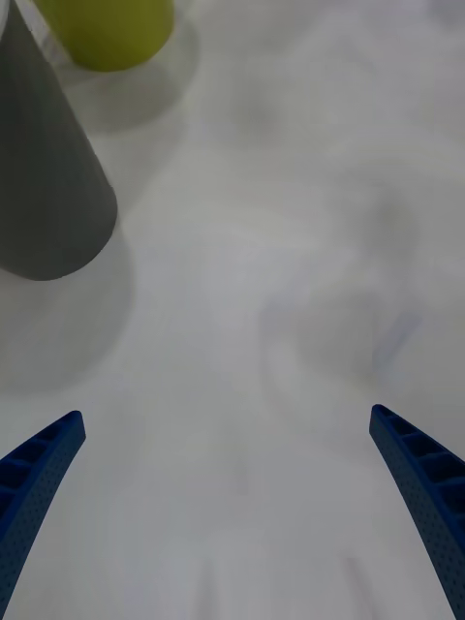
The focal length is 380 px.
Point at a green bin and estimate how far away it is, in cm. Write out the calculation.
Location: (106, 29)
Edge pixels: (56, 36), (170, 36)
Size in pixels = 170 - 56 = 114 px
Physical size: about 13.7 cm
Distance from the camera = focal length * physical size / size in pixels = 380 * 13.7 / 114 = 45.7 cm
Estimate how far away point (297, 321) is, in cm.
37.3
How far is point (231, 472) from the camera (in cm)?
34.1
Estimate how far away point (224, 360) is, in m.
0.369
